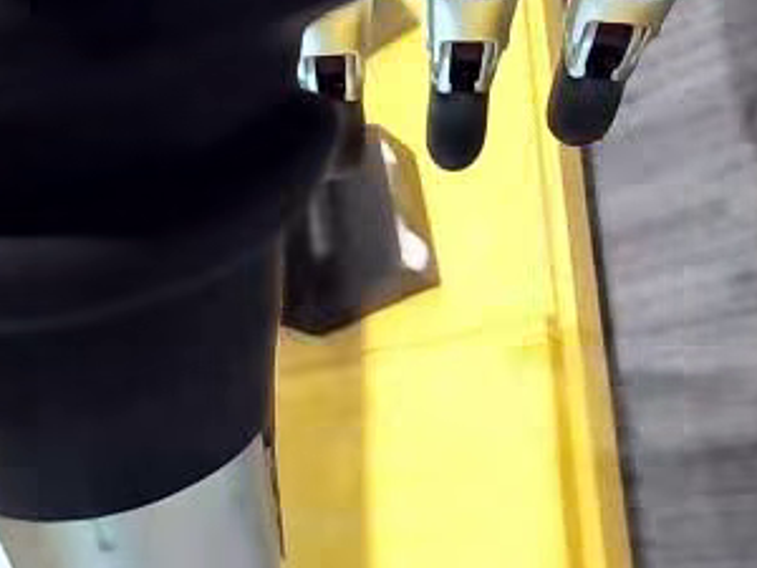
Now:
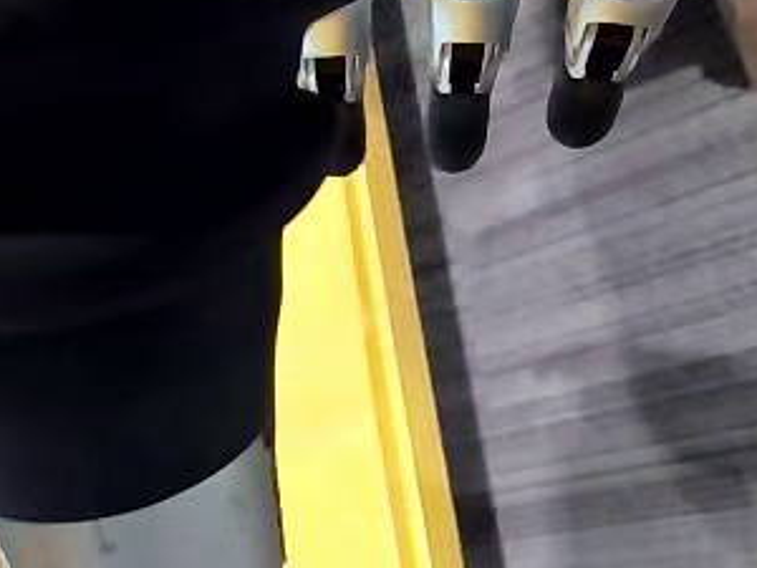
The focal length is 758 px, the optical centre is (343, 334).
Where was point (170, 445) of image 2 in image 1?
on the gripper
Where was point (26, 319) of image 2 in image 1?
on the gripper
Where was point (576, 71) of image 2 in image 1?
on the gripper
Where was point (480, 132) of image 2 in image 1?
on the gripper
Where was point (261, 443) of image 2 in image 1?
on the gripper
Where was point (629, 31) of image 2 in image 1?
on the gripper
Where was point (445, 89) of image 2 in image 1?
on the gripper
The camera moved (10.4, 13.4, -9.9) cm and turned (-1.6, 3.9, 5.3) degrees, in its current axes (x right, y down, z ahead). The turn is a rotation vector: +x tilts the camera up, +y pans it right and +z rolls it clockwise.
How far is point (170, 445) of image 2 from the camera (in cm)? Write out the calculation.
In image 1: it moves with the camera, so can't triangulate
Depth by eye: about 7.2 cm
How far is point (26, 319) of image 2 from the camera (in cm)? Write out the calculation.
In image 1: it moves with the camera, so can't triangulate
Depth by eye: about 6.0 cm
